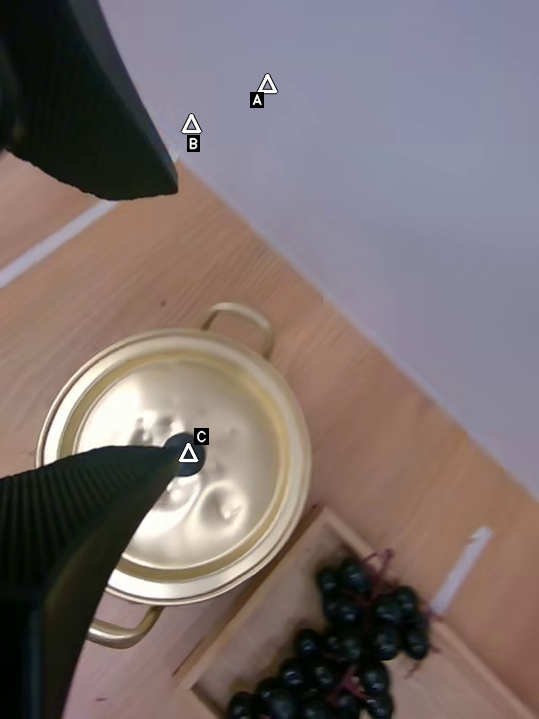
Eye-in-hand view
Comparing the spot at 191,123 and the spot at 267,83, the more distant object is the spot at 191,123.
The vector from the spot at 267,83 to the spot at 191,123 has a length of 115 mm.
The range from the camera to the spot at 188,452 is 254 mm.
